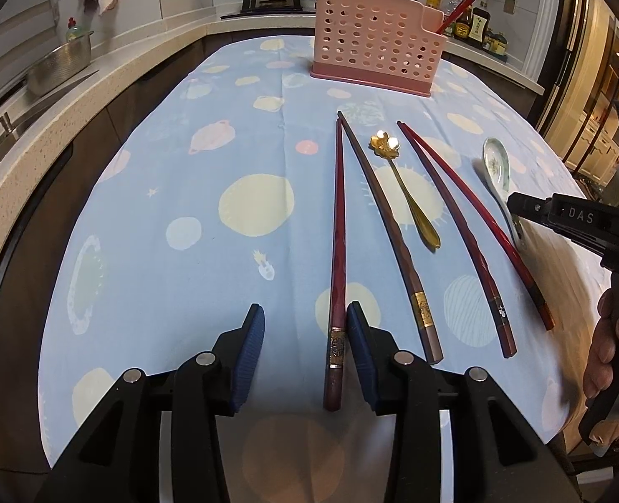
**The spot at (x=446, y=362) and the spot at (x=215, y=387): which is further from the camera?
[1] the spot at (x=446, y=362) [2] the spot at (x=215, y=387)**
1

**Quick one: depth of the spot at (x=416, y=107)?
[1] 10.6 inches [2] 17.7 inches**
1

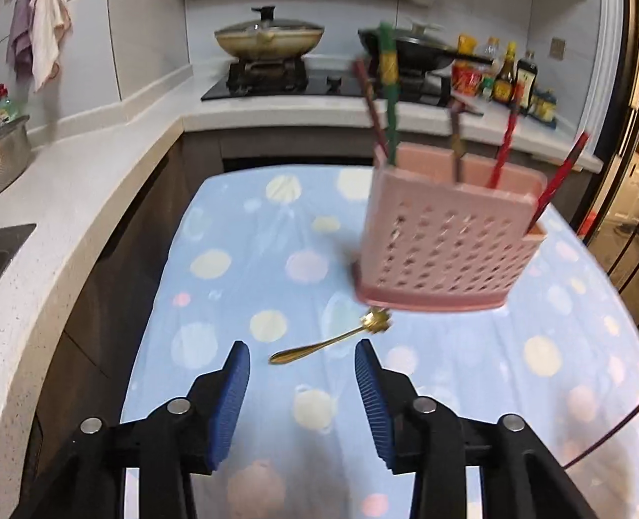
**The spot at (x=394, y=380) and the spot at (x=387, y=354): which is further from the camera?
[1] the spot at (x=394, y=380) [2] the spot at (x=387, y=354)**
2

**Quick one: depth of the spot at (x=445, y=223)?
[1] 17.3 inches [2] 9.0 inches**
2

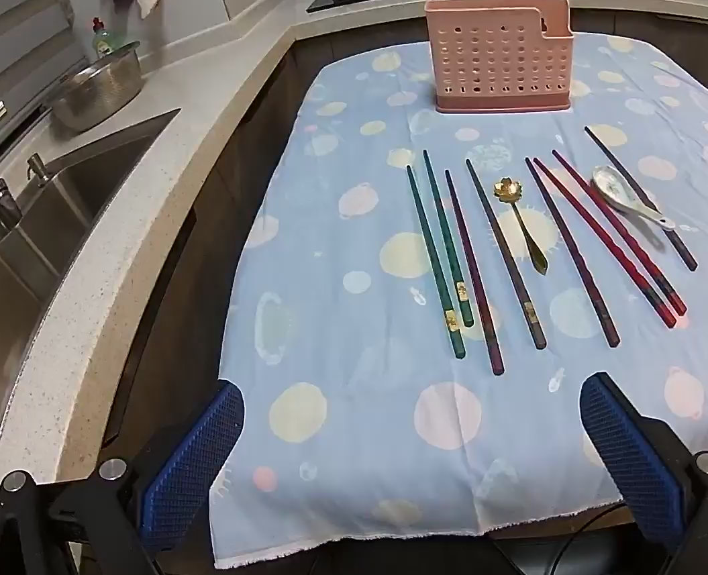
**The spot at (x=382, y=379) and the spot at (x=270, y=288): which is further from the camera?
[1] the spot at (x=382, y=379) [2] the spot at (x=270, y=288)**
2

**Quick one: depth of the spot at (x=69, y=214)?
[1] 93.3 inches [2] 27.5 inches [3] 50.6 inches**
2

